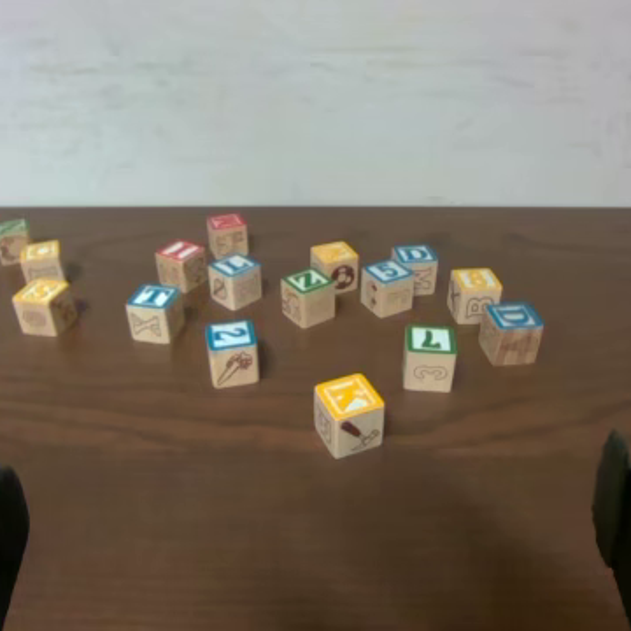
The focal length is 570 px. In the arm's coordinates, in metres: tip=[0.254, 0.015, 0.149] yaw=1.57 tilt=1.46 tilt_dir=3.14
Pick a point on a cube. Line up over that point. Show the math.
Cube: pixel (347, 400)
Where the gripper would land: below the picture
Offset right in the picture ≈ 0.019 m
Offset up in the picture ≈ 0.179 m
Picture right, in the arm's axes = (cos(yaw), sin(yaw)) = (cos(1.57), sin(1.57)) = (0.001, 1.000)
Picture up, in the arm's axes = (-sin(yaw), cos(yaw)) = (-1.000, 0.001)
Move = offset right * picture right + offset up * picture up = 0.019 * (0.001, 1.000) + 0.179 * (-1.000, 0.001) = (-0.179, 0.019) m
Target = tip + move = (0.254, 0.015) + (-0.179, 0.019) = (0.075, 0.034) m
Distance to move = sqrt((-0.179)^2 + 0.019^2) = 0.180 m
Lined up before moving (within 0.02 m)? 0.180 >= 0.02, so no
